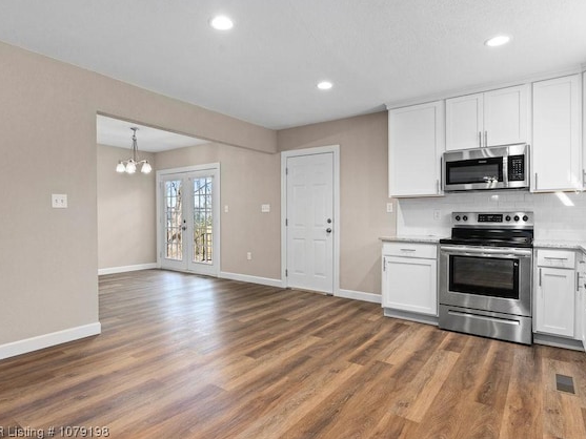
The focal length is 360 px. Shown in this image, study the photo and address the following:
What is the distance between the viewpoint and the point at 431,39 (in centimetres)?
281

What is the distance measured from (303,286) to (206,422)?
11.7ft

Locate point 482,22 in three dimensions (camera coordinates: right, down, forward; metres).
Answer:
(1.32, -1.38, 2.57)

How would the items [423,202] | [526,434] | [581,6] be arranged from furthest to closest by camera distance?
[423,202] → [581,6] → [526,434]

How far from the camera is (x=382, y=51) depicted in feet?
9.89

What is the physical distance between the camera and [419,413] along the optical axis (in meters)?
2.14

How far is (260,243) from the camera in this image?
6031 millimetres

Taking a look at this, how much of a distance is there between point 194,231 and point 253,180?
1.99 meters

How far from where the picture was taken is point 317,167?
533 centimetres

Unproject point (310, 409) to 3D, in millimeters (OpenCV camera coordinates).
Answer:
(105, 1136, 2159)

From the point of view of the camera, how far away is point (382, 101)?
4247 millimetres

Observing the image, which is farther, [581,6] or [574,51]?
[574,51]

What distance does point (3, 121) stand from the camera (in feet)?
9.20

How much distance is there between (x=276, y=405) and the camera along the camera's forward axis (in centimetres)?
219

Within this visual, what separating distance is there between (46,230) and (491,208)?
4.36 m

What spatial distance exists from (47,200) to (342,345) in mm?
2867

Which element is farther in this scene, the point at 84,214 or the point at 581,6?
the point at 84,214

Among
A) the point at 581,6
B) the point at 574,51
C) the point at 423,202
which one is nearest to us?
the point at 581,6

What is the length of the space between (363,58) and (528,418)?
2.83 m

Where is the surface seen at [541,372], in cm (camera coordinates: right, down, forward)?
(183, 113, 273)

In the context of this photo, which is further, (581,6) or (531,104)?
(531,104)

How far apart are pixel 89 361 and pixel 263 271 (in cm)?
341

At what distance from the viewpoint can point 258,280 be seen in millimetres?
6044
